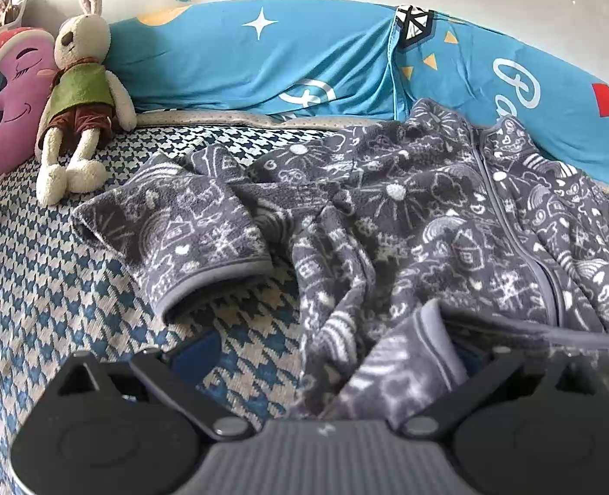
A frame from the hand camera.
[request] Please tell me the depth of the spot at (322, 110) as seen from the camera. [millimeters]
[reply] ~381 millimeters
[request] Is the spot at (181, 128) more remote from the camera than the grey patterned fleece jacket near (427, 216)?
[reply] yes
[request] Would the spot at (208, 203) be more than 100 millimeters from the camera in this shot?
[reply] yes
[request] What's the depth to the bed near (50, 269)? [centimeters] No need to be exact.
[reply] ~22 centimeters
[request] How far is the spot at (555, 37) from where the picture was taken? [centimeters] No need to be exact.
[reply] ~30 centimeters
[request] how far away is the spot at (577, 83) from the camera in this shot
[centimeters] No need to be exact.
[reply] ~28 centimeters
